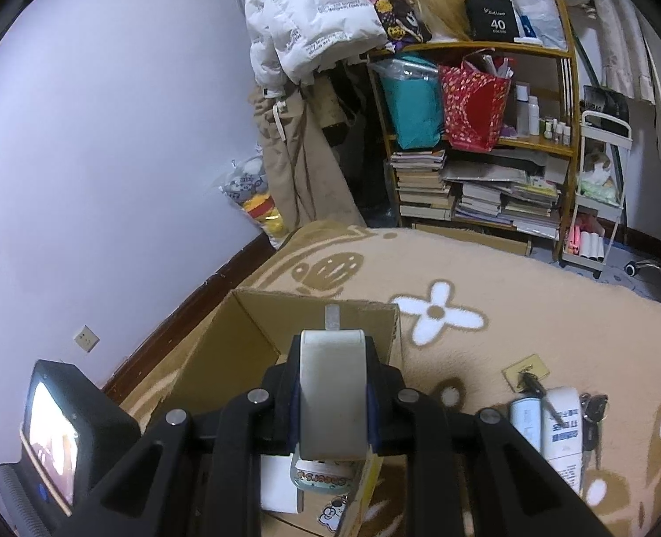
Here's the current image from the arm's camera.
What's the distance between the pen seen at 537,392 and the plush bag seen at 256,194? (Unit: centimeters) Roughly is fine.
108 centimeters
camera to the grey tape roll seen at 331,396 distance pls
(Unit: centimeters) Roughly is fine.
9 centimeters
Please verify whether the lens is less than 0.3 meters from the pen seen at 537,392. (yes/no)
yes
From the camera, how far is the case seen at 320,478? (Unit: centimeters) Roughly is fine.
16 centimeters
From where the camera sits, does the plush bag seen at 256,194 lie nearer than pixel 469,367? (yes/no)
no
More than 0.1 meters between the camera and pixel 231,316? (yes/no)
yes
